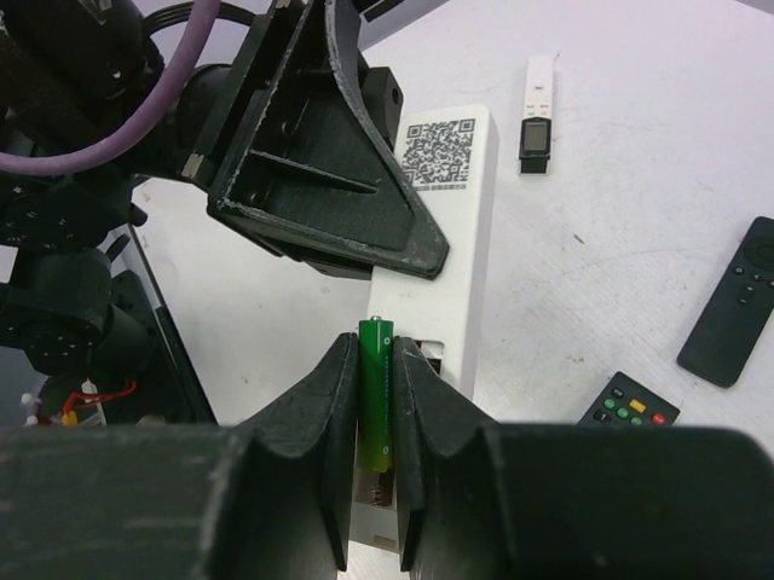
Suppose a cable pulls the green battery near (375, 417) and the remote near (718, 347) toward the lens at the same speed. Does the green battery near (375, 417) arrive first?
=> yes
In image pixels, stepping by dx = x of the green battery near (375, 417) minus x of the remote moves you which way, right or left?
=> left
With a depth crop keeping only points closer than some threshold, which of the green battery near (375, 417) or the remote could be kept while the other is removed?
=> the green battery
With the least rotation, the arm should get the remote off the edge of the image. Should the camera yaw right or left?
=> left
